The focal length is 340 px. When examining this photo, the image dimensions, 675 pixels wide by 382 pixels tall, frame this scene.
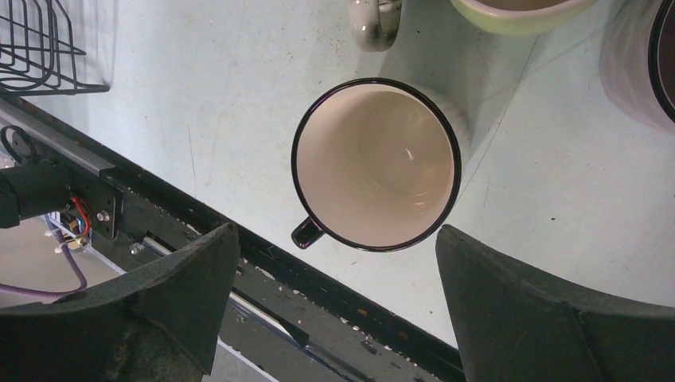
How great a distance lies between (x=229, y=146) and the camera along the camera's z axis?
12.83 inches

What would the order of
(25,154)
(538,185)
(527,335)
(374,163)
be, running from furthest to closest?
(25,154) → (374,163) → (538,185) → (527,335)

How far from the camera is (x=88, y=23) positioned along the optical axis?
1.173ft

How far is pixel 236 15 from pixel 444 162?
0.692ft

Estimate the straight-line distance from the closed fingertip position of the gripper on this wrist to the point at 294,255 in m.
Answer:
0.190

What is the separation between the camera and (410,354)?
30.6 centimetres

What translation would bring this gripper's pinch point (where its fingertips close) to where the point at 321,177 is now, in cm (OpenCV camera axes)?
(-1.0, -2.5, 5.3)

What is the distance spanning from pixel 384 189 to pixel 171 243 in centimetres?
26.9

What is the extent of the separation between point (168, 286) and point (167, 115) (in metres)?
0.309

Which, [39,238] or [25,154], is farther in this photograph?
[39,238]

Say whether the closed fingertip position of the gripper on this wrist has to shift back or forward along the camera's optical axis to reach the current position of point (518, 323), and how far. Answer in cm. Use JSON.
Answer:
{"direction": "back", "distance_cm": 6.8}

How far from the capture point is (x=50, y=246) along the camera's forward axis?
49.6 cm

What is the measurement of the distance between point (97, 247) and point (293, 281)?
29.7 cm

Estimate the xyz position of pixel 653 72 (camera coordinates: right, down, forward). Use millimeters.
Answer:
(117, -45, 128)

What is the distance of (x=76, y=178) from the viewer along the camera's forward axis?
41.8 centimetres

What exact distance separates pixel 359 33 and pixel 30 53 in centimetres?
44.9

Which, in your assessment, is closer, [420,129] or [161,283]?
[161,283]

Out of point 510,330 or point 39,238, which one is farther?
point 39,238

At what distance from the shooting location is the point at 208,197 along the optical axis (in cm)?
35.5

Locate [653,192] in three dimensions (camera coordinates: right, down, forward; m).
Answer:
(0.189, 0.001, 0.205)

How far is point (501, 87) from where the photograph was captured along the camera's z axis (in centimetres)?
22.3

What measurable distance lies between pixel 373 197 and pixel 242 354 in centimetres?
26.5

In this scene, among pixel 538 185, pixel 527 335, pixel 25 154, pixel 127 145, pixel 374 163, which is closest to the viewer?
pixel 527 335

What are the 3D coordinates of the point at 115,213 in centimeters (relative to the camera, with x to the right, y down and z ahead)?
(-27.1, 2.7, 41.0)

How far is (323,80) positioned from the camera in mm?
271

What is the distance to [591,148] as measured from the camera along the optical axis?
0.694 feet

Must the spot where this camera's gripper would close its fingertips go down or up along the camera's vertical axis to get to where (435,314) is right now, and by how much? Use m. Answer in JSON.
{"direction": "down", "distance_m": 0.086}
